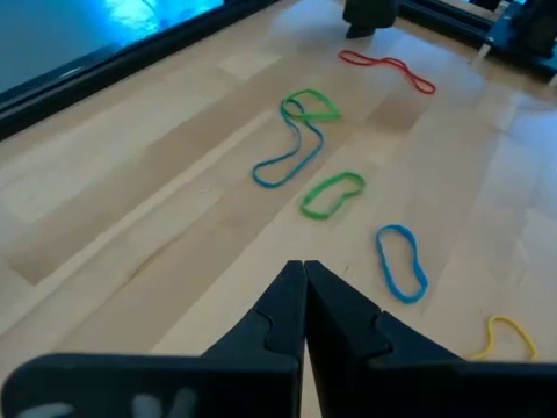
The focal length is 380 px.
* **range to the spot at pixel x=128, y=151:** 13.4 inches.
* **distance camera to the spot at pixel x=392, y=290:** 11.7 inches.
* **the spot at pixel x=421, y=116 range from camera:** 18.1 inches.
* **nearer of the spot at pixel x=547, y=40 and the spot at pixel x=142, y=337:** The spot at pixel x=142, y=337.
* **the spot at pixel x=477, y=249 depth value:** 13.4 inches.
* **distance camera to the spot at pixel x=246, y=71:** 18.0 inches.
